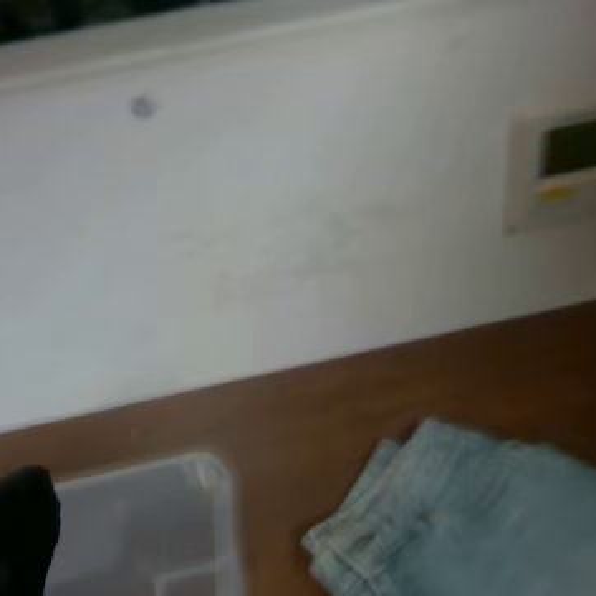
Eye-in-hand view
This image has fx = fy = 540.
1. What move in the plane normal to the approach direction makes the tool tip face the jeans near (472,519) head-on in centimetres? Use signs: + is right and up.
(+13.0, -27.5)
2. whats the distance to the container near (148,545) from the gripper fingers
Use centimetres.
40.6
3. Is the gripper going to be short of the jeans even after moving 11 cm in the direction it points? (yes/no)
Yes
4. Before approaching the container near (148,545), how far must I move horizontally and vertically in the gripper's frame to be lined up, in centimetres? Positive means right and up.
(-13.5, -29.7)
